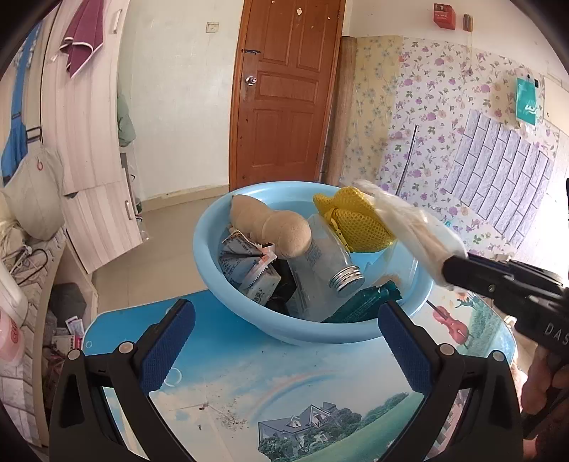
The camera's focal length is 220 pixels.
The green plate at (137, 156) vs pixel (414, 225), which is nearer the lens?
green plate not visible
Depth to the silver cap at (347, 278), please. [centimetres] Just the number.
17.7
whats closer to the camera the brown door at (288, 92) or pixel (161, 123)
pixel (161, 123)
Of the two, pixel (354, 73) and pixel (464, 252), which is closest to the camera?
pixel (464, 252)
